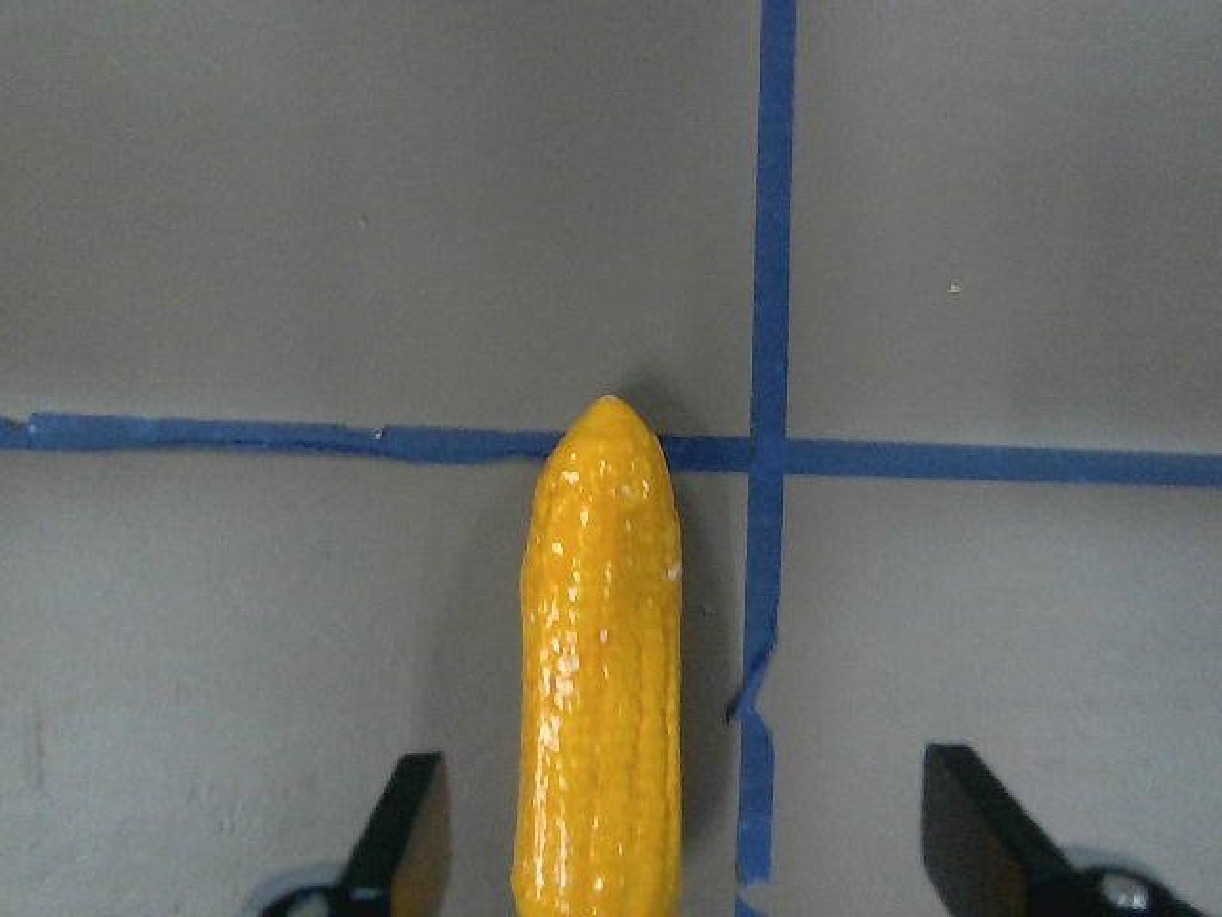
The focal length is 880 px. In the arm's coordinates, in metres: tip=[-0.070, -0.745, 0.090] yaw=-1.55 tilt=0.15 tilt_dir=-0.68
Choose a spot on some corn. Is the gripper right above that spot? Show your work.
Corn: pixel (596, 845)
Spot straight below the gripper: (650, 716)
Offset right in the image ≈ -0.014 m
Offset up in the image ≈ -0.029 m
Image right, in the arm's axes = (cos(yaw), sin(yaw)) = (cos(-1.55), sin(-1.55)) = (0.021, -1.000)
Image up, in the arm's axes = (-sin(yaw), cos(yaw)) = (1.000, 0.021)
Move = offset right × image right + offset up × image up = -0.014 × (0.021, -1.000) + (-0.029) × (1.000, 0.021) = (-0.029, 0.013) m
Target = tip + move = (-0.070, -0.745) + (-0.029, 0.013) = (-0.099, -0.732) m
Length of the move = √((-0.029)² + 0.013²) = 0.032 m
Lined up (within 0.02 m)? 0.032 ≥ 0.02, so no
